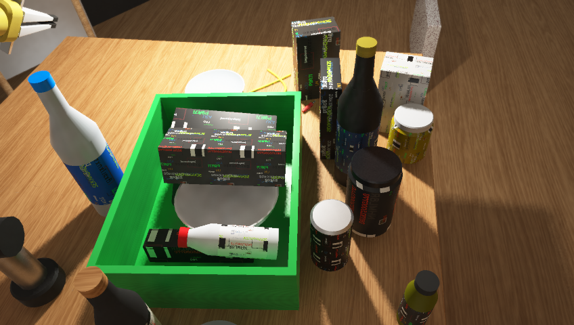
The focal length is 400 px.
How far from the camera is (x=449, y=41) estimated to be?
8.185 feet

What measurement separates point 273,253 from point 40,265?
1.259 ft

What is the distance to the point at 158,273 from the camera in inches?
22.22

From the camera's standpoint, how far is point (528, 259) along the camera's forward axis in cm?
150.6

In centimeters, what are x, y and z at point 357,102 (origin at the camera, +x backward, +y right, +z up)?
(-65.0, 11.3, 9.6)

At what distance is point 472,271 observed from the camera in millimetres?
1486

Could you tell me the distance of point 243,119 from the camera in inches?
30.48

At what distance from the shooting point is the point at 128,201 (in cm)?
68.3

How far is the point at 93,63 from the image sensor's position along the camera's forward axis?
114.1cm

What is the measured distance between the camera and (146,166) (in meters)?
0.759

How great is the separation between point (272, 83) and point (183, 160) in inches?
17.04

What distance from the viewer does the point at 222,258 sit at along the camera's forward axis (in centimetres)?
68.8

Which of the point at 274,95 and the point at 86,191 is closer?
the point at 86,191

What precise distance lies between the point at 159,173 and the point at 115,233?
20.5cm

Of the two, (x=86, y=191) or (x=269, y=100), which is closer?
(x=86, y=191)

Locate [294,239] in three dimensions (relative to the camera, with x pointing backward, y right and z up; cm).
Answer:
(-58.9, 1.0, -11.2)

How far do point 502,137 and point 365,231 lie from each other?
5.041 feet

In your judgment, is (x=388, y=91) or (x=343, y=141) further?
(x=388, y=91)

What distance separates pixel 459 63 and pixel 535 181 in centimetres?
88.0

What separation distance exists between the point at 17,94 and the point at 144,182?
0.586 metres

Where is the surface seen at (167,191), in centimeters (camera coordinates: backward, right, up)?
(-81.3, -24.0, -5.8)
